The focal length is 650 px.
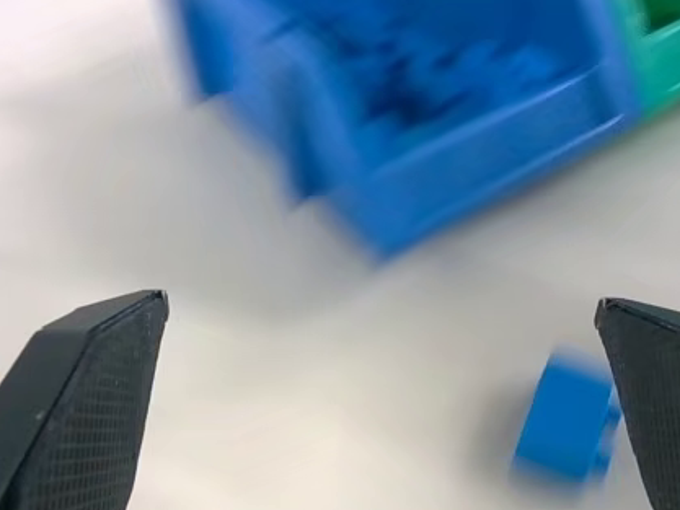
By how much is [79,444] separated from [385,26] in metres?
0.278

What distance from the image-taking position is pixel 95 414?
72 millimetres

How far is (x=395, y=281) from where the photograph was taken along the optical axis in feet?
0.737

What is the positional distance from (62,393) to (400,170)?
0.141m

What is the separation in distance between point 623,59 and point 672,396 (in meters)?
0.180

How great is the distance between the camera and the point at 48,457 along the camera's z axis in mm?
62

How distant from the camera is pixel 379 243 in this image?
0.197 metres

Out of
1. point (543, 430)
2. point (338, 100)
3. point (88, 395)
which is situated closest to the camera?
point (88, 395)

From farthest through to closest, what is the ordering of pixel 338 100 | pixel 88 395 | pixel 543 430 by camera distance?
pixel 338 100 → pixel 543 430 → pixel 88 395

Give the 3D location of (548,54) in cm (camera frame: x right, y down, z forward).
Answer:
(7.6, -7.3, 23.7)

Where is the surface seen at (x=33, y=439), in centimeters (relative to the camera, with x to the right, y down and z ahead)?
(-2.9, 1.8, 6.1)

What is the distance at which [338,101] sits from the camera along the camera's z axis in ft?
0.637

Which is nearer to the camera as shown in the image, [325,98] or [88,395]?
[88,395]

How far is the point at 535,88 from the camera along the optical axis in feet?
0.731

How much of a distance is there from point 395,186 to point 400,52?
12.4 centimetres

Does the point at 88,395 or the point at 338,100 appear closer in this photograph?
the point at 88,395

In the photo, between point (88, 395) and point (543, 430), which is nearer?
point (88, 395)

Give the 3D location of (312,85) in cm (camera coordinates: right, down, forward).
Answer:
(-0.9, -5.2, 20.1)

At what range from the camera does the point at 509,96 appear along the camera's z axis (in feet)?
0.773

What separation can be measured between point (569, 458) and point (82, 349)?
0.128 meters

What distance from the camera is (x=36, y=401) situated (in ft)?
0.212

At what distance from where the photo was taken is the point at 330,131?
0.201 metres

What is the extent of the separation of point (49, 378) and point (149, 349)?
2.8 centimetres
